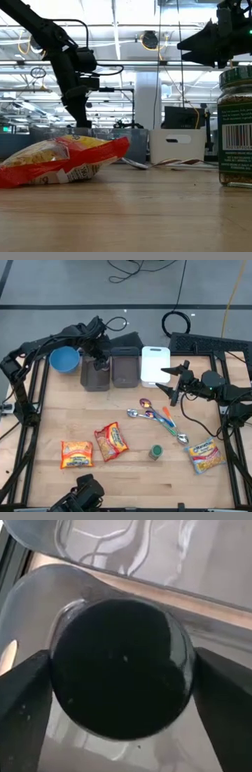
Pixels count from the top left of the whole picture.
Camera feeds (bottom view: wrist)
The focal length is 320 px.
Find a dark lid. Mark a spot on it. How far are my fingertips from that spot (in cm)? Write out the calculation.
Where the fingertips would meet: at (118, 658), depth ≈ 11.0 cm
Dark lid: at (122, 668), depth ≈ 9.3 cm
Forward = object depth - fingertip depth = 9.3 - 11.0 = -1.7 cm
Right of the fingertips ≈ 0.0 cm
Down from the fingertips ≈ 0.0 cm
Straight-line distance = sqrt(forward^2 + right^2 + down^2) = sqrt((-1.7)^2 + 0.0^2 + 0.0^2) = 1.7 cm
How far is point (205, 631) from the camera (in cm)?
20.5
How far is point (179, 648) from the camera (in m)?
0.091
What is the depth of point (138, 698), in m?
0.092
